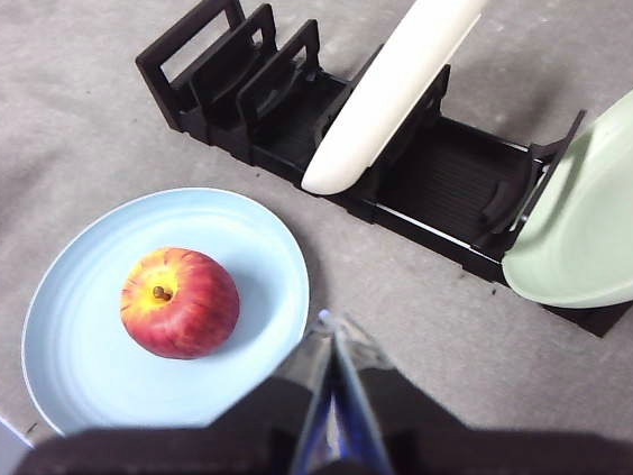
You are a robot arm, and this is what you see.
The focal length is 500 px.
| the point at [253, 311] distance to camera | 14.6 inches. |
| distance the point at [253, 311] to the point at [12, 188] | 10.4 inches. |
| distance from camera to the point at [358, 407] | 3.6 inches. |
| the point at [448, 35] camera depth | 9.8 inches. |
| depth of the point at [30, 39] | 22.7 inches. |
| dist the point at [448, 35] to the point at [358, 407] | 8.4 inches. |
